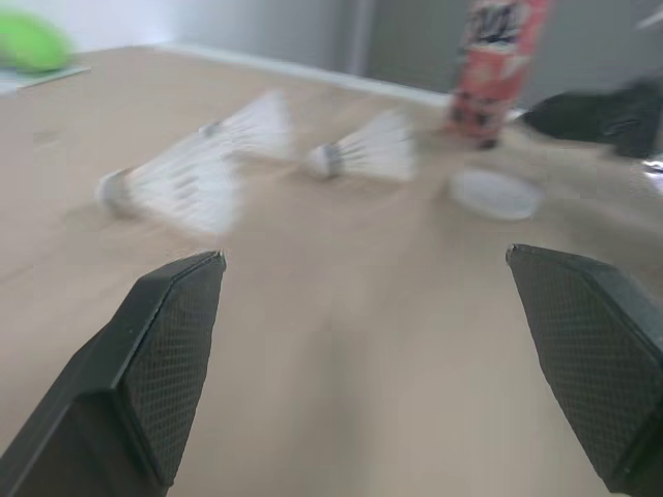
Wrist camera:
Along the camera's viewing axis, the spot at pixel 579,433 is 3 inches out.
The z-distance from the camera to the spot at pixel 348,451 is 6 inches.
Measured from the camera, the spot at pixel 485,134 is 18 inches away.
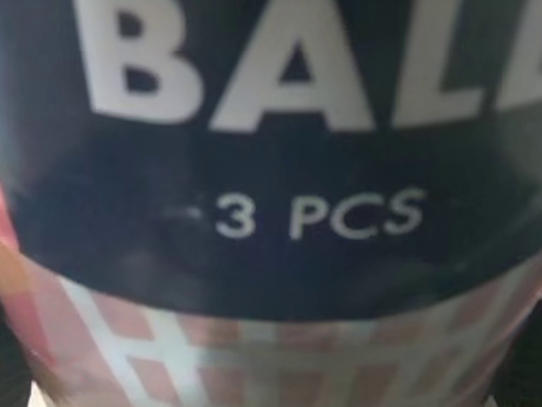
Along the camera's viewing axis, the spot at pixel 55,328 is 2 inches out.
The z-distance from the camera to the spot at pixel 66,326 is 2 inches.
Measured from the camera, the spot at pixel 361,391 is 2 inches away.
